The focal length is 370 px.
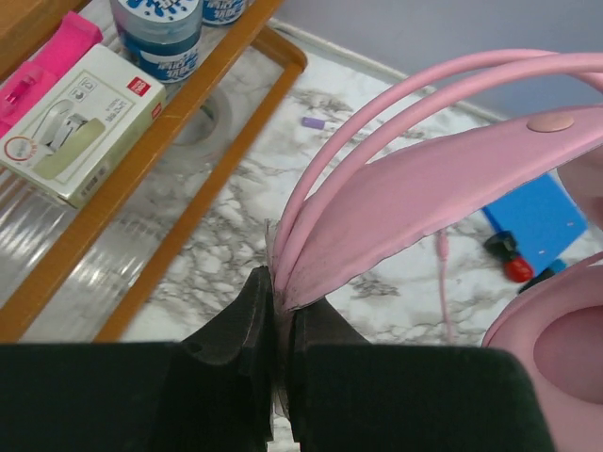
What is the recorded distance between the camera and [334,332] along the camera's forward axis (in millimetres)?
81

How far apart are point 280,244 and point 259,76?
459 mm

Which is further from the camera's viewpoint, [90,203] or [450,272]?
[450,272]

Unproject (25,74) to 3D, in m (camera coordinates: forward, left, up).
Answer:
(0.270, 0.206, 0.115)

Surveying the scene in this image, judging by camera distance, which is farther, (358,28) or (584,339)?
(358,28)

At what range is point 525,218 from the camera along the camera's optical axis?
593mm

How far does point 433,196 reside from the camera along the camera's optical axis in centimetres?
10.3

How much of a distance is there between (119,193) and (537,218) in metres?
0.613

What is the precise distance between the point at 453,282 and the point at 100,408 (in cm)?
57.1

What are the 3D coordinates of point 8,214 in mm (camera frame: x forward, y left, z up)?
(384, 312, 17)

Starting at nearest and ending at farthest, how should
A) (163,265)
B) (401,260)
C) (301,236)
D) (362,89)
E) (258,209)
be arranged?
(301,236)
(163,265)
(258,209)
(401,260)
(362,89)

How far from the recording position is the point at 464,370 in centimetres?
3.2

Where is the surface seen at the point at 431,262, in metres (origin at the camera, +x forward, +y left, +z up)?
(0.542, -0.186, -0.047)

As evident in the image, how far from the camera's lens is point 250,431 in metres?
0.069

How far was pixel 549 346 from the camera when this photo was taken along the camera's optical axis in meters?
0.194

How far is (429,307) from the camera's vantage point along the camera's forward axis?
1.719 feet

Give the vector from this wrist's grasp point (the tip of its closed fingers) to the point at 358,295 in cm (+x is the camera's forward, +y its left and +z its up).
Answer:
(34.6, -7.9, -6.8)

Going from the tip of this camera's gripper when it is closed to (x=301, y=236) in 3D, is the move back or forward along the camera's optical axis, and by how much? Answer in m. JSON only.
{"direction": "back", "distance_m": 0.037}

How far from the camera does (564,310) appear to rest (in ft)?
0.676

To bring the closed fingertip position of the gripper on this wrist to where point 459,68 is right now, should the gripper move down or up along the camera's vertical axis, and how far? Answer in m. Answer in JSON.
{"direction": "up", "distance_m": 0.073}

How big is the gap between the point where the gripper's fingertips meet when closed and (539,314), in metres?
0.158

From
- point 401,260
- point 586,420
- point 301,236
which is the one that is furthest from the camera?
point 401,260

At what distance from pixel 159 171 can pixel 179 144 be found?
61mm

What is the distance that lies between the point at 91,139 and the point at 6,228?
0.217 metres

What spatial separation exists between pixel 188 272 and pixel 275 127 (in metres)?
0.228

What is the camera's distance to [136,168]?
29.0cm

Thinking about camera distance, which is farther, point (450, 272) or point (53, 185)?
point (450, 272)
